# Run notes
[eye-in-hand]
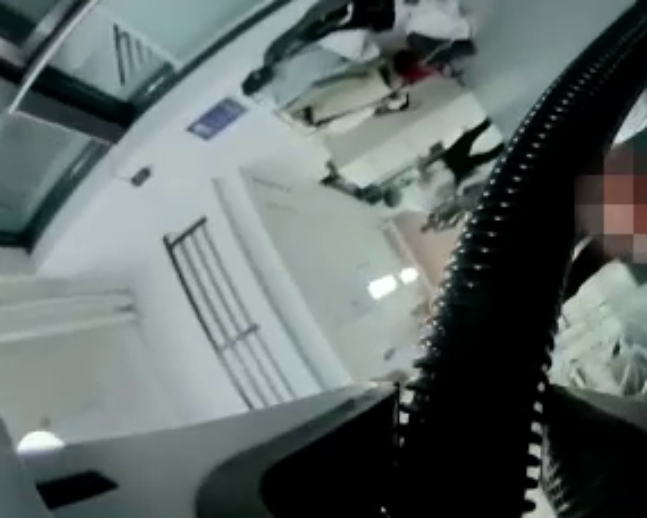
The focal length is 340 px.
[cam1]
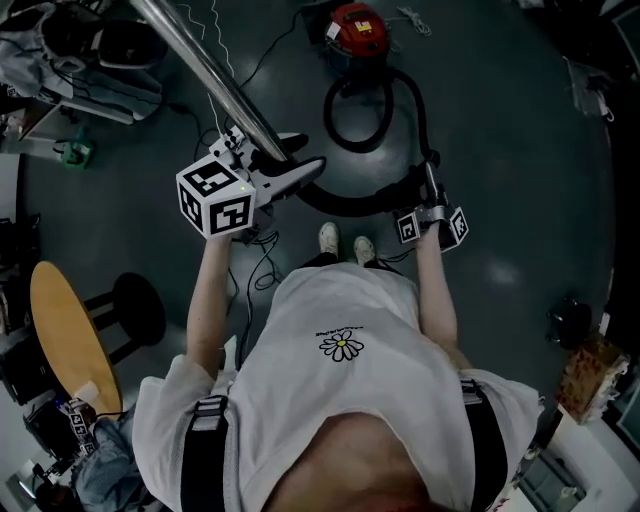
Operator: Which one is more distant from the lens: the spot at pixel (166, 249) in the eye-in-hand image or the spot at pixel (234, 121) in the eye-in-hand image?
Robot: the spot at pixel (166, 249) in the eye-in-hand image
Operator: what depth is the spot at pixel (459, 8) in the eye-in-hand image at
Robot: 1.74 metres
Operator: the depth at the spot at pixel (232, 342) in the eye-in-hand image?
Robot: 3.83 metres
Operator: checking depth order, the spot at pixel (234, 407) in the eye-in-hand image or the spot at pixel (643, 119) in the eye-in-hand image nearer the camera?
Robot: the spot at pixel (643, 119) in the eye-in-hand image
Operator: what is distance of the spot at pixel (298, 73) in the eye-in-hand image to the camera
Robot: 2.17 metres
